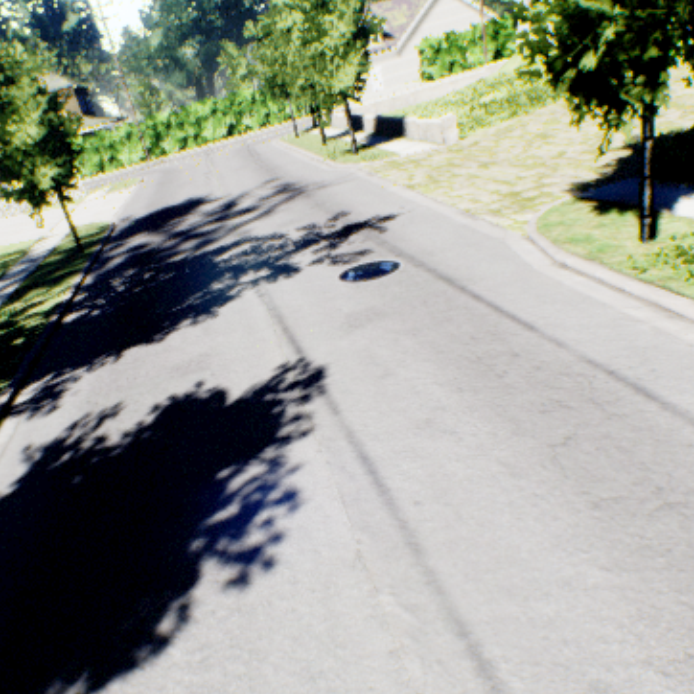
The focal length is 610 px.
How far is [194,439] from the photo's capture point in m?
7.01

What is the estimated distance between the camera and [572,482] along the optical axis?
17.2 feet

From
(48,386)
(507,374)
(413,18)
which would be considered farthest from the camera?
(413,18)

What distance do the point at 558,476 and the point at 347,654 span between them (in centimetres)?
237

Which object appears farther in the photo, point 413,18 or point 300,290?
point 413,18

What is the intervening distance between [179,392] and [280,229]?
8796 mm

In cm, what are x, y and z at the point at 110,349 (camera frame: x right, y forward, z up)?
(-425, 1053, -5)

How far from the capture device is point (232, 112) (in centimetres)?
5215

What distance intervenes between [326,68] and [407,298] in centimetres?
1545

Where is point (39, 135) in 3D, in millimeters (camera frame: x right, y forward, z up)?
(-9079, 17363, 6232)

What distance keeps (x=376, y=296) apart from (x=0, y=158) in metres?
13.4

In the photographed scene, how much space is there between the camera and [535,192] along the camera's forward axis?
44.8 ft

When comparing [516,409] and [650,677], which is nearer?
[650,677]

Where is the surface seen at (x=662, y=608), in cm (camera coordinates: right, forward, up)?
(193, 402, -164)

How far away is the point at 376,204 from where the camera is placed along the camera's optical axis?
642 inches

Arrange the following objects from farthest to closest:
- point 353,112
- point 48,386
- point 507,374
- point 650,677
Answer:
point 353,112
point 48,386
point 507,374
point 650,677

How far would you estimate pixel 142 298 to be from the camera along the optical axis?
13141mm

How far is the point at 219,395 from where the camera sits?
7.94m

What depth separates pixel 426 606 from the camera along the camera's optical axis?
4.29 m

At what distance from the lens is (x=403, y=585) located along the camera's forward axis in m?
4.50

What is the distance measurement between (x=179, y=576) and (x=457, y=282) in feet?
21.4

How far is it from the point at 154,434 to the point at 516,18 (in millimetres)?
7631

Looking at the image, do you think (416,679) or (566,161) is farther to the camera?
(566,161)
